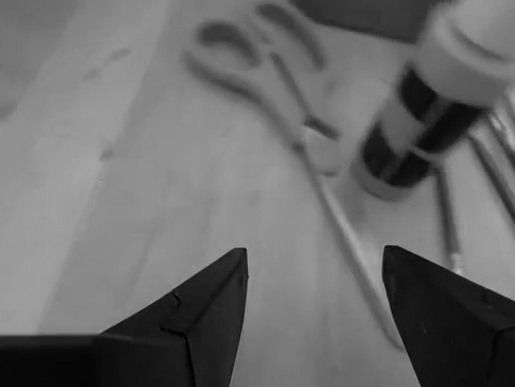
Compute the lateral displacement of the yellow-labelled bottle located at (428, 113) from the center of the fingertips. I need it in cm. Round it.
4 to the right
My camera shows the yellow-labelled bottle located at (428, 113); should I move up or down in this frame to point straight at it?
up
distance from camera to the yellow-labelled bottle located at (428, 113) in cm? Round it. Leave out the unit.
12
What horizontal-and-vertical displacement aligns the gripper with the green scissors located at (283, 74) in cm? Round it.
1 to the left, 5 up
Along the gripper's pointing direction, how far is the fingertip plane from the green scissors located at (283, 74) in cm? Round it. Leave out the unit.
10
